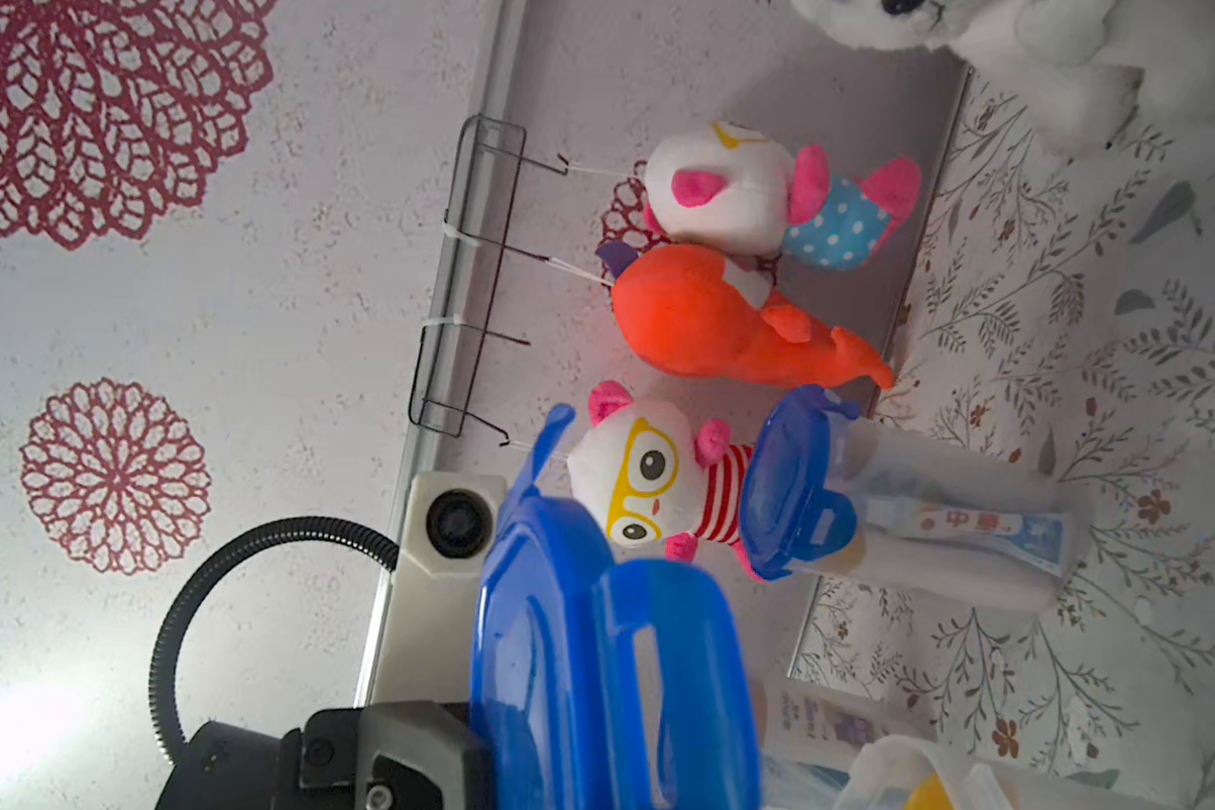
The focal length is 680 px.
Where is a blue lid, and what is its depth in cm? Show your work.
Pixel: (797, 520)
Opposite edges: (797, 558), (800, 387)
Span in pixels = √((800 - 797)² + (558 - 387)²) = 171 px
True span ≈ 7.8 cm
Depth = focal length × true span / span in pixels = 680 × 7.8 / 171 = 31.0 cm
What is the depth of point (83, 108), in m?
0.574
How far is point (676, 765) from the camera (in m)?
0.092
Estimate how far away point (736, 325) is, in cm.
52.3
